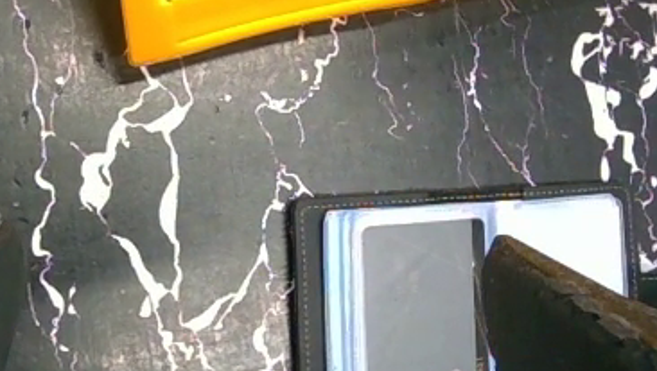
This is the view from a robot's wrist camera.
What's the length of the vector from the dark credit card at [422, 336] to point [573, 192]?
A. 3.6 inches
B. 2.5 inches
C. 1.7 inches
A
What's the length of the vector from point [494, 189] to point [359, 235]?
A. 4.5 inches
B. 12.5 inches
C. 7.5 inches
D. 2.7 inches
D
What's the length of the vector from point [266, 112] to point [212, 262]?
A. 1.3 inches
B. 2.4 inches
B
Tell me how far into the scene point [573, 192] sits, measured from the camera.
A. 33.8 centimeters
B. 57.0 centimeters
A
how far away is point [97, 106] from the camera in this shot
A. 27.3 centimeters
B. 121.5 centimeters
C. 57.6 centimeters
A
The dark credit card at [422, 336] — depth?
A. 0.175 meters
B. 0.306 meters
B
